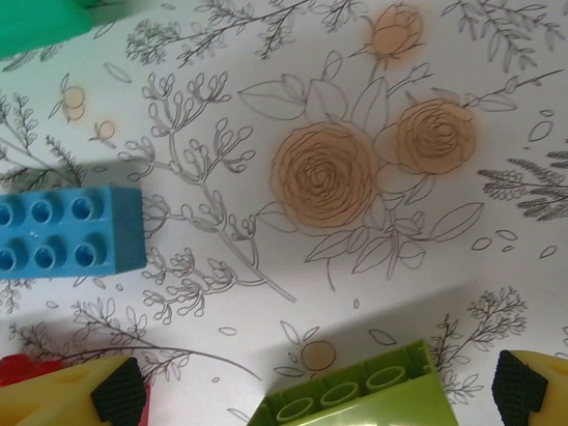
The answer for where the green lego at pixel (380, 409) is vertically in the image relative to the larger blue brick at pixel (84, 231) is down.
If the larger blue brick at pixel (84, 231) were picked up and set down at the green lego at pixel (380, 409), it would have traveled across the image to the right.
